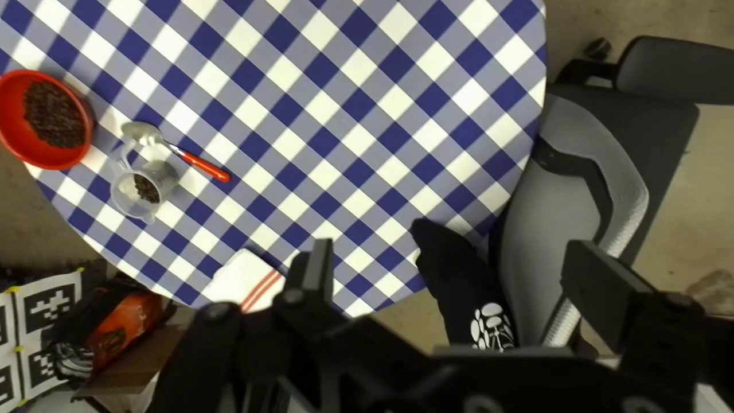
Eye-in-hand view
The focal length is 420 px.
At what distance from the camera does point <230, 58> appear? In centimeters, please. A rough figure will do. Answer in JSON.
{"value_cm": 68}
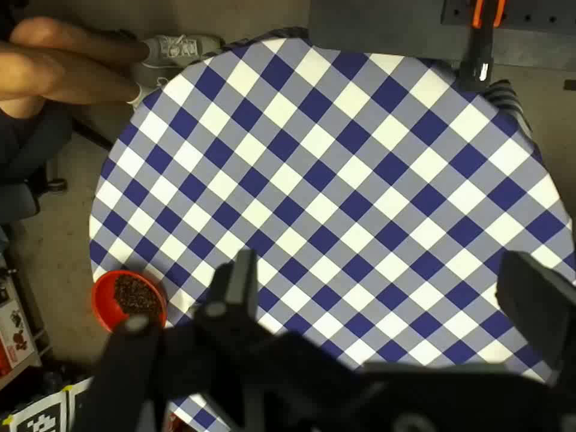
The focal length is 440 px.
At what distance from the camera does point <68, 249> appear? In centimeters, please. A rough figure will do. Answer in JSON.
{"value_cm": 210}
